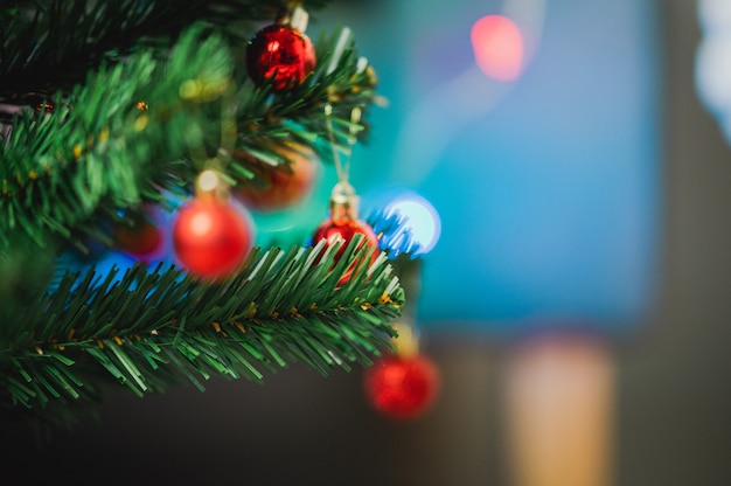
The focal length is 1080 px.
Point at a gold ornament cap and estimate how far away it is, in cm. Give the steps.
Pixel: (343, 203)
Endpoints: (343, 182), (343, 223)
Size in the image = 223 − 182 = 41 px
Real size ≈ 1.6 cm
Depth = focal length × real size / size in the image = 1080 × 1.6 / 41 = 42.1 cm
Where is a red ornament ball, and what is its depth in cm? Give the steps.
Pixel: (211, 237)
Endpoints: (192, 200), (231, 273)
Size in the image = √((231 − 192)² + (273 − 200)²) = 83 px
Real size ≈ 2.8 cm
Depth = focal length × real size / size in the image = 1080 × 2.8 / 83 = 36.4 cm
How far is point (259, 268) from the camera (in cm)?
37.1
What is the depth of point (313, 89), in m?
0.39
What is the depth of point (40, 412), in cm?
43.8
